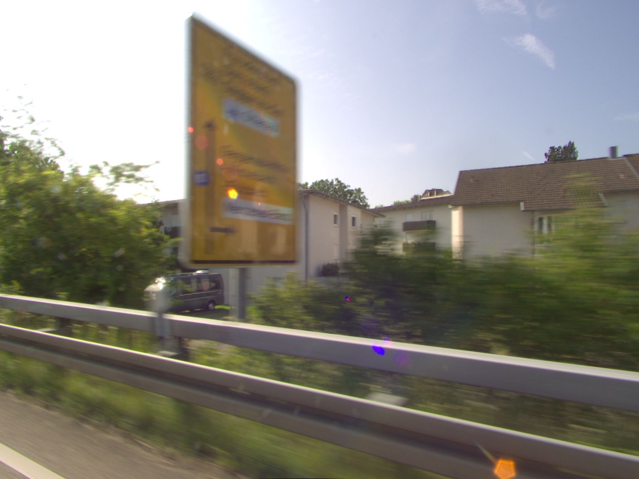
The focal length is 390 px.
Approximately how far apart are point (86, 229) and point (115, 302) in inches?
66.4

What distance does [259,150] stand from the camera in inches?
226

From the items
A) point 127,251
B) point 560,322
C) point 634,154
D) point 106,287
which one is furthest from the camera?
point 634,154

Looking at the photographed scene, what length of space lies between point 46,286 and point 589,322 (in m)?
8.45

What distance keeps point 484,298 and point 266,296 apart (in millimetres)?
27112

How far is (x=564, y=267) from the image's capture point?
462 cm

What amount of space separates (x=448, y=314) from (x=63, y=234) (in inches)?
266

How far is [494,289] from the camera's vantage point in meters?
4.26

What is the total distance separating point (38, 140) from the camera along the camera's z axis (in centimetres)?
788

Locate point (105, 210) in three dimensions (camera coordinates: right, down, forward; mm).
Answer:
(-4589, -605, 8182)

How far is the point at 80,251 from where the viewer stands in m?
8.16

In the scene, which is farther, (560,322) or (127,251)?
(127,251)

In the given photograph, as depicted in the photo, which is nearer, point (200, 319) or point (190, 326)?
point (190, 326)

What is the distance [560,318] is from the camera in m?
3.95

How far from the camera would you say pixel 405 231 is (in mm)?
55169

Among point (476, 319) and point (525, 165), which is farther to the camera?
point (525, 165)

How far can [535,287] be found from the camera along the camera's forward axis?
3.84m

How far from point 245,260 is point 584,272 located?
388cm

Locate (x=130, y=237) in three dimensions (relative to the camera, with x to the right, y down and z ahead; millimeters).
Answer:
(-3876, -44, 7828)

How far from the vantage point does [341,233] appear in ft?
114

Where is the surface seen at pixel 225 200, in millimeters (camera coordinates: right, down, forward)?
(-1247, -493, 5118)

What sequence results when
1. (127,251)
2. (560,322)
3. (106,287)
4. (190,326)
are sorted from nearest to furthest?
(560,322), (106,287), (127,251), (190,326)

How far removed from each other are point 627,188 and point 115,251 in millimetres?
26703
